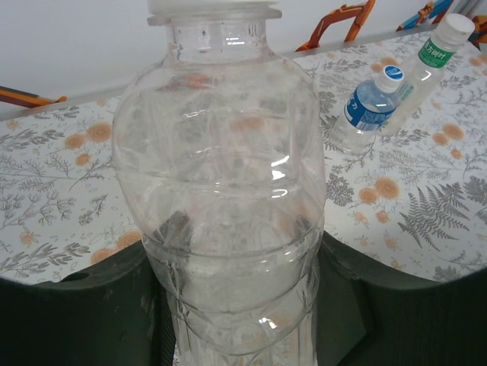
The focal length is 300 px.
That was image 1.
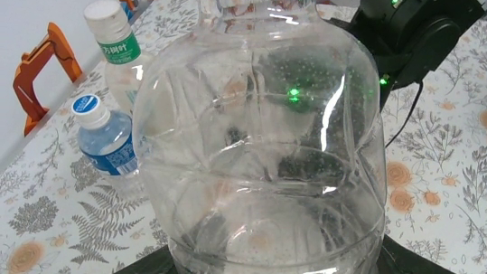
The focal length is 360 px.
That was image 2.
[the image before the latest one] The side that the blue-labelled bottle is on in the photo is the right.
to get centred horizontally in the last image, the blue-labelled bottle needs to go right.
